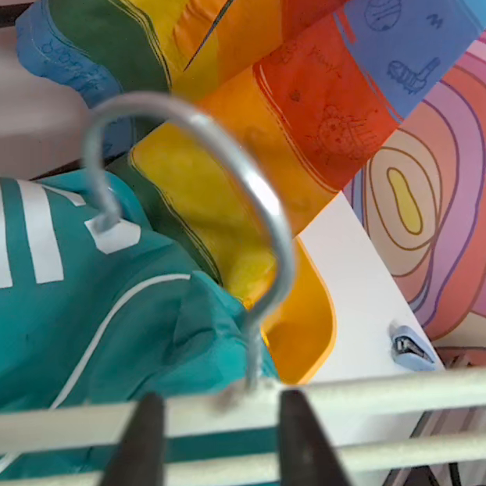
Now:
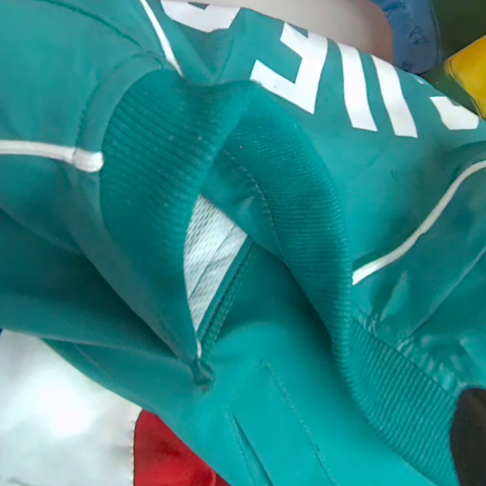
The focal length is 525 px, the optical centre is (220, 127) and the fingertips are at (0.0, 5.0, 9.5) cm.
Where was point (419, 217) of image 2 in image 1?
[62, 377]
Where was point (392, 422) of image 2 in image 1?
out of view
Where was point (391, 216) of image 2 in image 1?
[29, 385]
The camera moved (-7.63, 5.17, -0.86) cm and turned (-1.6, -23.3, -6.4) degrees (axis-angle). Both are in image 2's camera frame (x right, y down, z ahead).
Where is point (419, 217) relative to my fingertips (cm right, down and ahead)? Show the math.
In image 1: (62, 377)
Lens distortion: small
Without the rotation = (62, 377) rotated by (1.6, 23.3, 6.4) degrees = (256, 342)
Shift in x = 256 − 419 = -163 px
Pixels from centre = 256 − 220 = 36 px
Depth = (focal length × move right − pixels from centre × move ahead) ÷ shift = (525 × (-7.63) − 36 × (-0.86)) ÷ (-163) = (-4005.75 − (-30.96)) ÷ (-163) = -3974.79 ÷ (-163) = 24.4 cm
Right of the camera ≈ 9.2 cm
Down from the camera ≈ 3.9 cm
From the fingertips = (right, down, depth) − fingertips = (9.2, 3.9, 24.4) − (0.0, 5.0, 9.5) = (9.2, -1.1, 14.9) cm
Between the fingers? no
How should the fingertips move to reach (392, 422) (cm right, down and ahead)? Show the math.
In image 1: out of view, so can't triangulate
Estimated depth ≈ 18.5 cm
Right of the camera ≈ 6.1 cm
Down from the camera ≈ 9.7 cm
From the fingertips = (right, down, depth) − fingertips = (6.1, 9.7, 18.5) − (0.0, 5.0, 9.5) = (6.1, 4.7, 9.0) cm
Between the fingers? no
